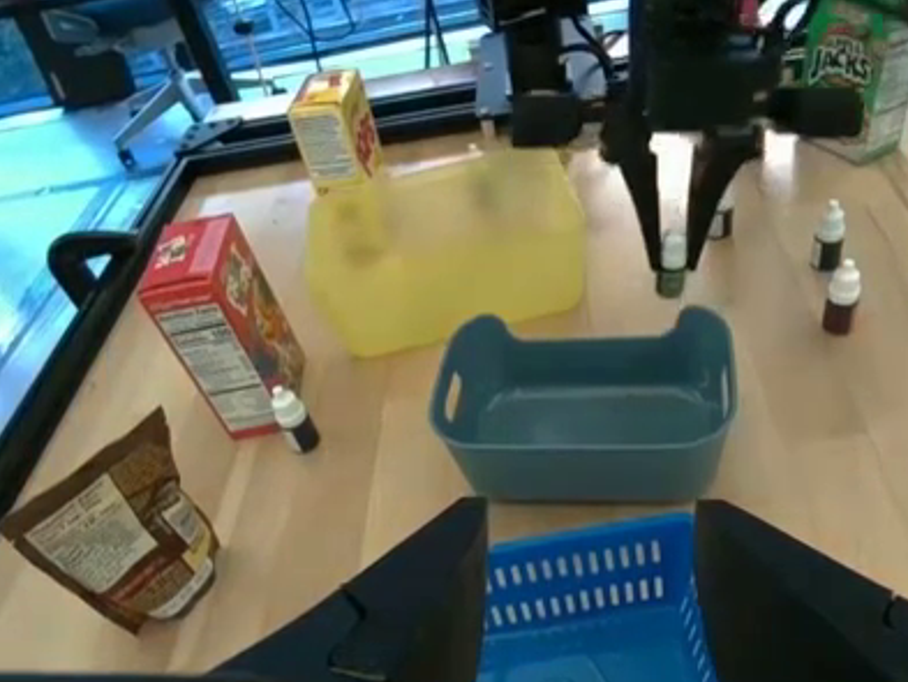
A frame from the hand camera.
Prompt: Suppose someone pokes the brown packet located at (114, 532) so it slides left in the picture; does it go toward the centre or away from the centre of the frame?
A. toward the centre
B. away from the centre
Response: B. away from the centre

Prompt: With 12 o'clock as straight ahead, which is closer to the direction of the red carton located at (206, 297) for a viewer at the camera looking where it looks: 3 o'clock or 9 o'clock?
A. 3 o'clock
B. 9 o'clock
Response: B. 9 o'clock

